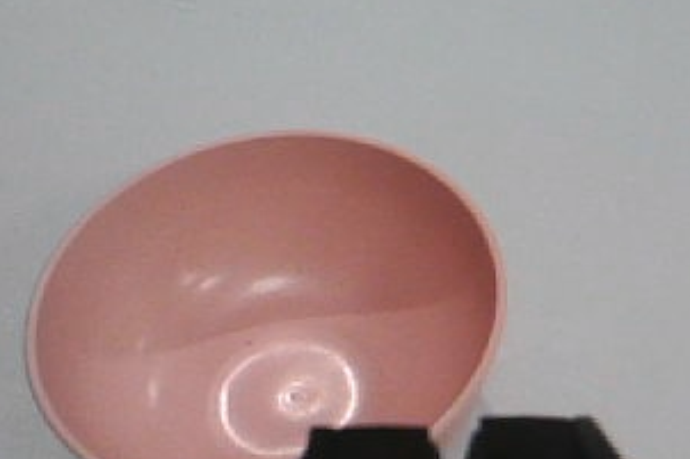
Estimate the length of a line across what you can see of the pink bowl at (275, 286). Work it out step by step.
Actual size ~ 13.0 cm
Opposite edges: (44, 410), (482, 221)
Apparent size = sqrt((482 - 44)**2 + (410 - 221)**2) = 477 px
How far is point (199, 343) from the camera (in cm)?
36.0
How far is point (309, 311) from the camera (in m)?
0.37
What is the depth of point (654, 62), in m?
0.48
